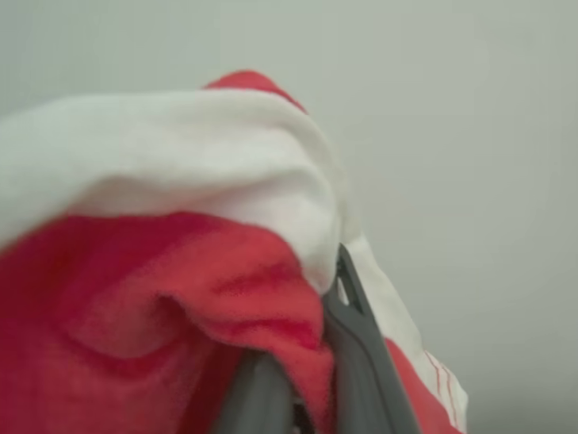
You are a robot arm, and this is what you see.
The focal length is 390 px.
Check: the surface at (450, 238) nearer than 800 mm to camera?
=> Yes.
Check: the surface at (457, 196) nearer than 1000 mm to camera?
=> Yes.
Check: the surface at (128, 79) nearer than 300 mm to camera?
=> No.
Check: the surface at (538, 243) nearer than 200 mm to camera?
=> No.
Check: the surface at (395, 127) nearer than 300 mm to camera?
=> No.
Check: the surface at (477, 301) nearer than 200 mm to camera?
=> No.
